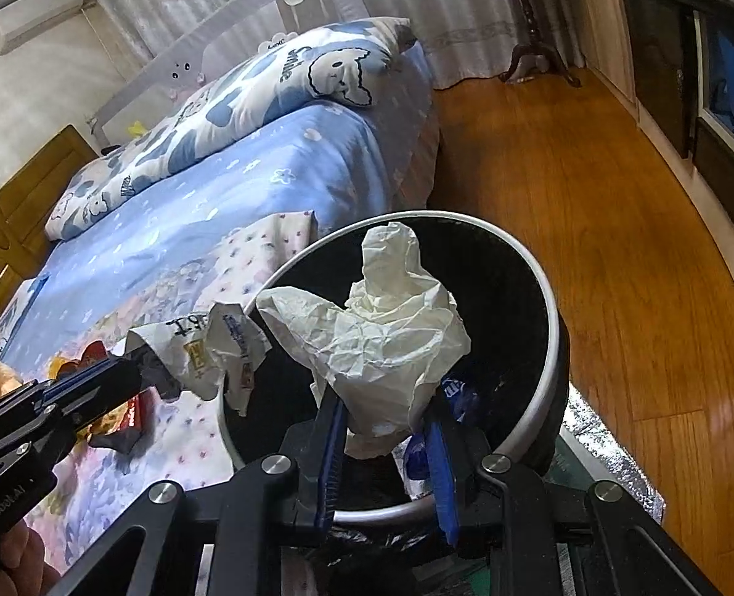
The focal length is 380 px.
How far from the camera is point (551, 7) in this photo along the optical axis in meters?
1.382

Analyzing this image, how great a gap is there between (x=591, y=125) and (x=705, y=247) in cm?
76.9

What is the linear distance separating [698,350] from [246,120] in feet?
3.958

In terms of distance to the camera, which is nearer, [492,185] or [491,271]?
[491,271]

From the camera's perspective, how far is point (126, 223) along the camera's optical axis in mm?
1041

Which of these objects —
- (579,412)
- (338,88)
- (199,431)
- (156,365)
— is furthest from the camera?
(338,88)

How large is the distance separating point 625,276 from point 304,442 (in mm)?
946

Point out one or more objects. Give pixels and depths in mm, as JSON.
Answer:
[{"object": "crumpled white tissue", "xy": [379, 328], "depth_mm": 101}]

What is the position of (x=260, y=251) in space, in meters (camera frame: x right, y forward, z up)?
(-0.109, 0.377, 0.047)

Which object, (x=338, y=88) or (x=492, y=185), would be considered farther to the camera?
(x=492, y=185)

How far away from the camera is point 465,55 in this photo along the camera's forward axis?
1822mm

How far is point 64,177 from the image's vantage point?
5.678ft

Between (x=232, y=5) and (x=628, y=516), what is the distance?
1.837 metres

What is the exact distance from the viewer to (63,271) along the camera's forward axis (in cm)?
119.1

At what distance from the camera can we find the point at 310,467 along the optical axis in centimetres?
7.9

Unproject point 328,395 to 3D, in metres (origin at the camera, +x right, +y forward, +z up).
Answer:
(-0.011, 0.103, -0.027)

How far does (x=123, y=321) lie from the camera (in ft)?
1.453

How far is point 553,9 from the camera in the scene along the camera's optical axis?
1.387 m
